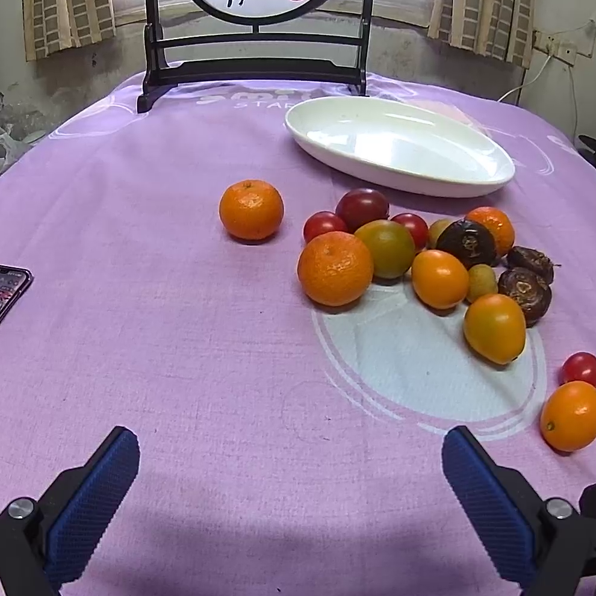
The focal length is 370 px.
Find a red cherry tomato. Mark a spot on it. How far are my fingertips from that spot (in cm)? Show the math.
Where the fingertips would meet: pixel (288, 424), depth ≈ 13.1 cm
Red cherry tomato: pixel (319, 223), depth ≈ 24.1 cm
Ahead = object depth - fingertip depth = 24.1 - 13.1 = 11.0 cm
Right of the fingertips ≈ 2.1 cm
Down from the fingertips ≈ -10.5 cm
Straight-line distance = sqrt(ahead^2 + right^2 + down^2) = sqrt(11.0^2 + 2.1^2 + (-10.5)^2) = 15.4 cm
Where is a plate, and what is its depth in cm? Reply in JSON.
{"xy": [380, 141], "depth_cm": 38.4}
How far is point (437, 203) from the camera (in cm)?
30.9
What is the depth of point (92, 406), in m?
0.173
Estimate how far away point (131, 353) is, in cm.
19.6
